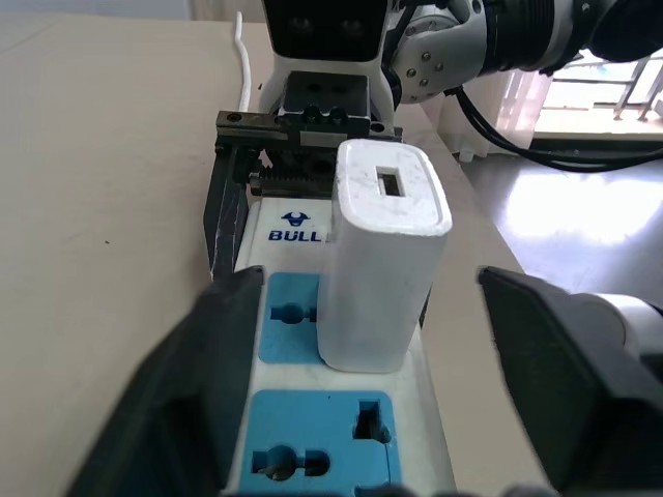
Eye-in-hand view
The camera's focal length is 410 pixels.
1. In terms of distance from the camera, by what margin does the spot at pixel <297, 223> exceed the white charger @ <378, 269>?
Approximately 6.6 centimetres
2. Estimate the real-world distance between the power strip @ <342, 415> and the white charger @ <378, 269>.
Approximately 4.0 centimetres
3. distance from camera to the power strip @ <342, 415>?
Approximately 10.1 centimetres
4. how much further back is the spot at pixel <549, 239> compared to the spot at pixel <255, 360>
Approximately 129.9 centimetres
5. Compare the spot at pixel <436, 461> with the spot at pixel <294, 322>: which one is closer to the camera?
The spot at pixel <436, 461>
6. Quick sanity check: the spot at pixel <438, 84> more than 10 centimetres out from the camera? True or false?
True
7. If I'm looking through this camera, how far away is the spot at pixel <109, 371>?
Approximately 13.8 centimetres
